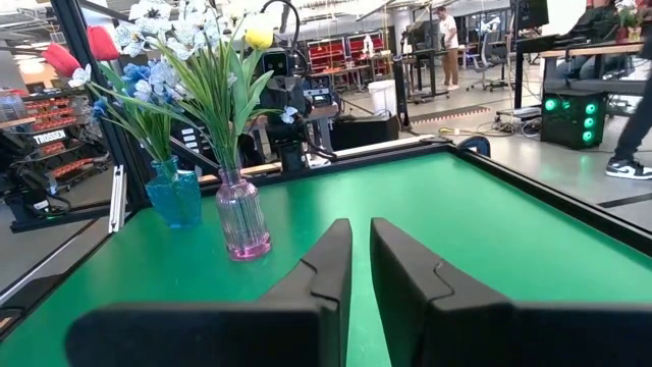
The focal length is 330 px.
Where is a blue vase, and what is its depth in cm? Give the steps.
Location: (174, 199)
Opposite edges: (166, 162), (182, 227)
Size in the image = sqrt((182 - 166)^2 + (227 - 162)^2) = 67 px
Actual size: about 12.0 cm
Distance from the camera = focal length * actual size / size in the image = 330 * 12.0 / 67 = 59.1 cm
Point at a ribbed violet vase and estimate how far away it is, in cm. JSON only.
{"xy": [242, 220], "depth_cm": 45.6}
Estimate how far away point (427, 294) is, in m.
0.063
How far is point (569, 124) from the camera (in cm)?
296.4
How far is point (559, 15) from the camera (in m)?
3.325
